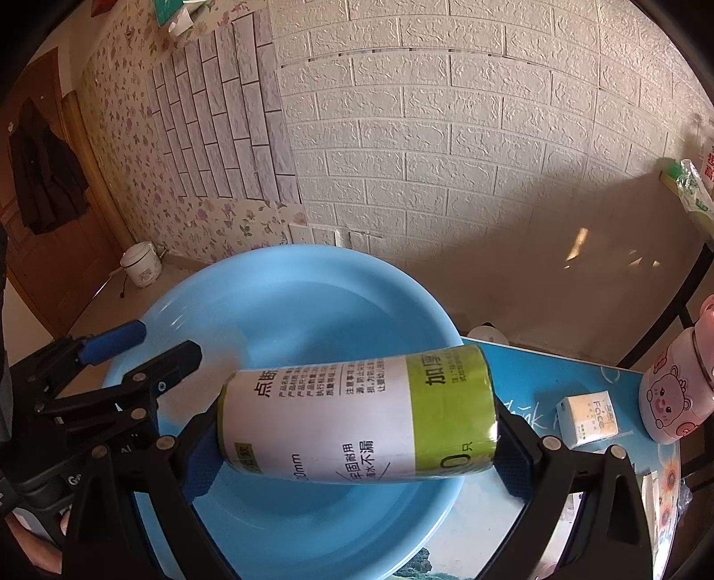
**Question:** Distance between pixel 413,296 and pixel 420,442 please
Report lengths in cm. Use a full sentence.
**Answer:** The direct distance between pixel 413,296 and pixel 420,442 works out to 11.5 cm.

**Question:** How far is pixel 198,427 to pixel 377,355? Report lengths in cm. Use a full sentence.
**Answer:** The direct distance between pixel 198,427 and pixel 377,355 works out to 15.2 cm.

**Question:** Is the camera closer to pixel 377,355 than to pixel 412,495? Answer yes or no.
**Answer:** no

**Question:** In this image, which is closer: pixel 284,381 or pixel 166,320? Use a full sentence.
**Answer:** In this photo, of pixel 284,381 and pixel 166,320, the one closer to the camera is pixel 284,381.

**Question:** Tell me: pixel 413,296 or pixel 420,442, which is nearer the camera? Use a full sentence.
**Answer:** Between pixel 413,296 and pixel 420,442, the one closer to the camera is pixel 420,442.

**Question:** How far does the camera sit from pixel 198,427? Report lengths in cm. Use a full sentence.
**Answer:** The z-distance from the camera to pixel 198,427 is 7.5 cm.

